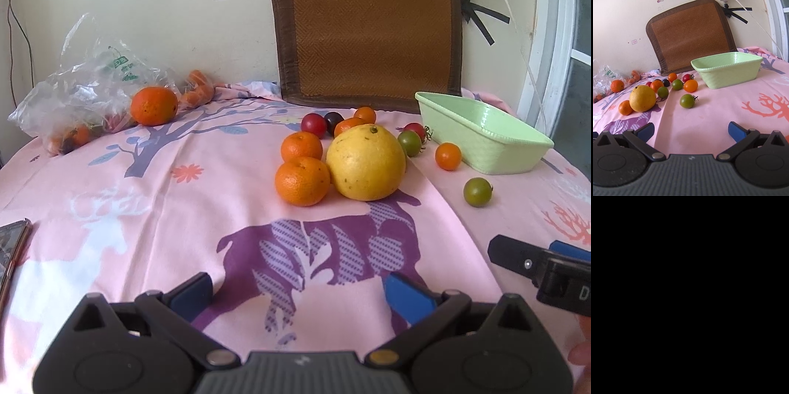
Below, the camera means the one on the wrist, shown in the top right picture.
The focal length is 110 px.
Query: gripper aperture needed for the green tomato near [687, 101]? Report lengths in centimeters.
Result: 2.8
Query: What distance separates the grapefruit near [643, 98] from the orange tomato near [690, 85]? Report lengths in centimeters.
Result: 10.9
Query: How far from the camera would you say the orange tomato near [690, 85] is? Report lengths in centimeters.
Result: 25.6
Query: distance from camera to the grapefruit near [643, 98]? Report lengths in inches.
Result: 8.6
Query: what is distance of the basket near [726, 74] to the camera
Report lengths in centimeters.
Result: 22.2
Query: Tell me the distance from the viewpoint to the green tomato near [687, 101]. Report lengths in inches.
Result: 7.9
